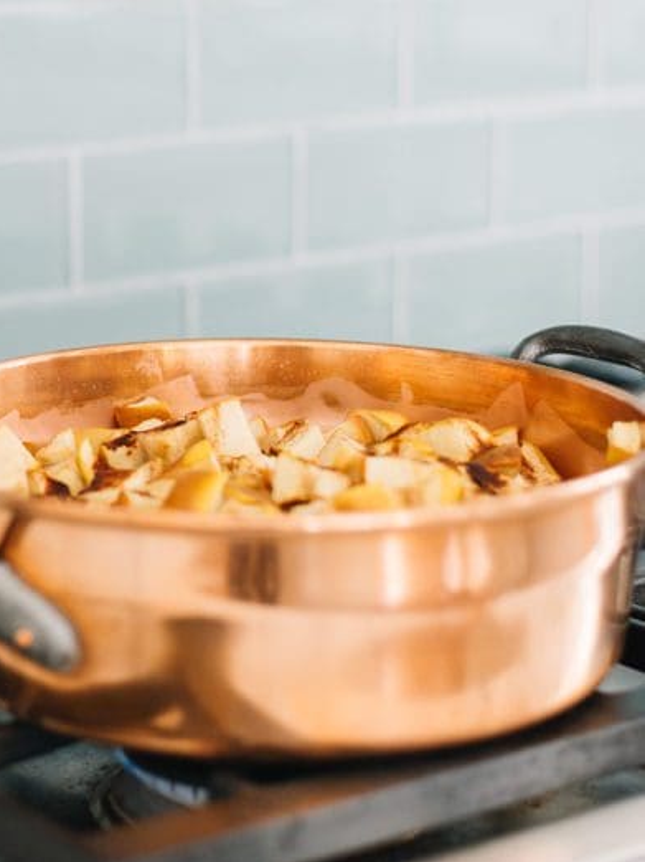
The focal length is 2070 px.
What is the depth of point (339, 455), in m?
0.922
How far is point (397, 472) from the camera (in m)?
0.870
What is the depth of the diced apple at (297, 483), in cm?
88.3
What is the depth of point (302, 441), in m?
0.959
